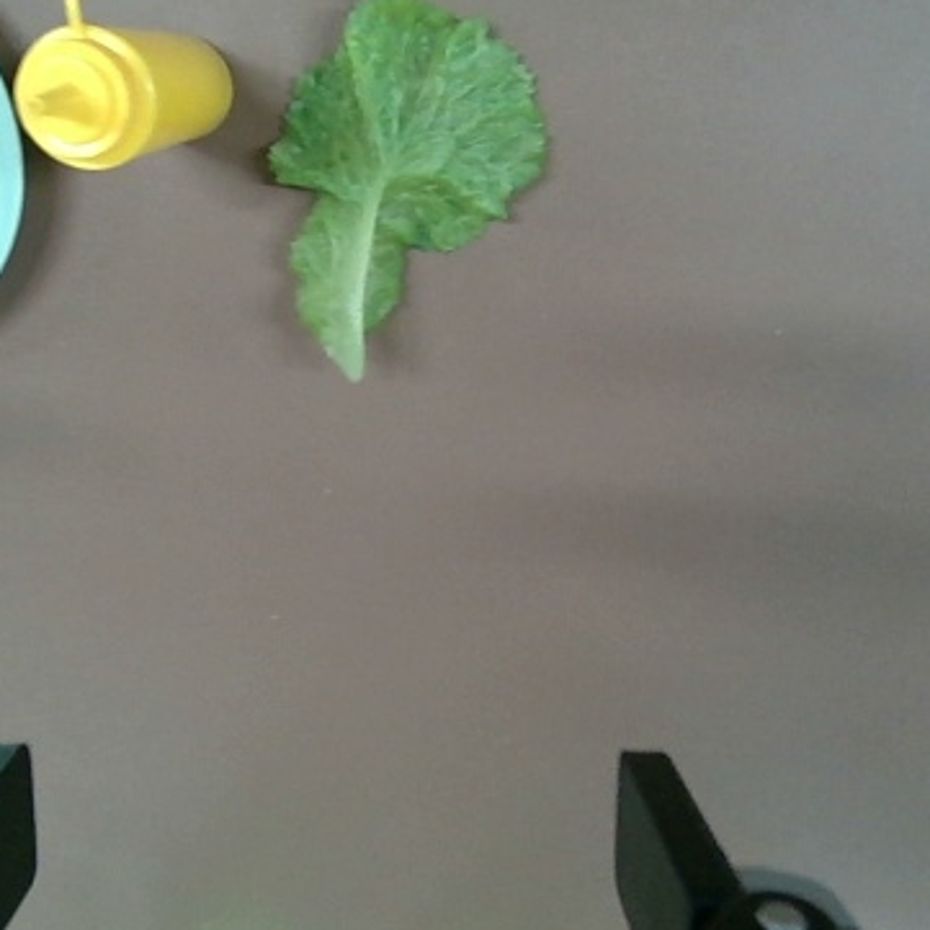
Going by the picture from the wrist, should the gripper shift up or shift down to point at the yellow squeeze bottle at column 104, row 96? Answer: up
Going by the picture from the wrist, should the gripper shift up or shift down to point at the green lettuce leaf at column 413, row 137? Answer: up
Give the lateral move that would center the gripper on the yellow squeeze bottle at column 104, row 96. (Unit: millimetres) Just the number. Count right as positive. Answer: -84
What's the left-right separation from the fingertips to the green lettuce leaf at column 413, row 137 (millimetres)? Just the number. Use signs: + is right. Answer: 19
